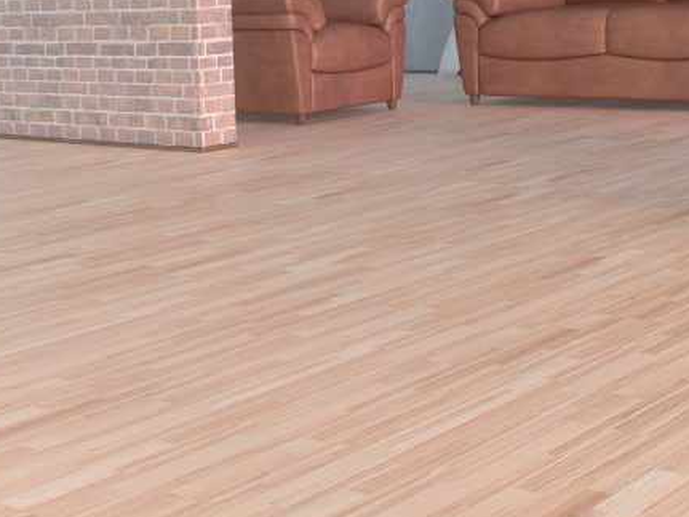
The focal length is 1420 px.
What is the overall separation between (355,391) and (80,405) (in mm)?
429

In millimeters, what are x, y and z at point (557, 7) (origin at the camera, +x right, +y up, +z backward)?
(963, 1145, -6554)

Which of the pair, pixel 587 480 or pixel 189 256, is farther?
pixel 189 256

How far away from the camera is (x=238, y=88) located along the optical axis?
6274 mm

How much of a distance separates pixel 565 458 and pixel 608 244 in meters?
1.50

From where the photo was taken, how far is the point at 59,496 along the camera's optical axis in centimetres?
182

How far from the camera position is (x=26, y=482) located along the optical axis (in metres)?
1.87

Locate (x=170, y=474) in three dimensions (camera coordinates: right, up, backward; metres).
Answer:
(-0.23, -0.29, -1.90)

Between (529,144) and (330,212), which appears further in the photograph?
(529,144)

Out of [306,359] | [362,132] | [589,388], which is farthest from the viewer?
[362,132]

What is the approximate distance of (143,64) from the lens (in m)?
5.41

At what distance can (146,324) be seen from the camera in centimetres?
270

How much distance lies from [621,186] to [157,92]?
6.37 ft

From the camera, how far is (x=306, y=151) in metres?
5.26

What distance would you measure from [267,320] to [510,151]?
2546 millimetres

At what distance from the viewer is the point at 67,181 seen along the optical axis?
4631 millimetres

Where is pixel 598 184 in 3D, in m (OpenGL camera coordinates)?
(0.74, 0.22, -4.29)

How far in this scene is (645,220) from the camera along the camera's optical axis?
12.1 feet

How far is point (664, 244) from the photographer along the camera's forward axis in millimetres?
3386

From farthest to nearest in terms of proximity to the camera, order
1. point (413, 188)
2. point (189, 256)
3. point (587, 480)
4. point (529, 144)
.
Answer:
1. point (529, 144)
2. point (413, 188)
3. point (189, 256)
4. point (587, 480)

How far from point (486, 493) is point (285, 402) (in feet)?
1.53

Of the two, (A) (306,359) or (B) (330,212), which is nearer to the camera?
(A) (306,359)

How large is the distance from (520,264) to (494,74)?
3642 millimetres
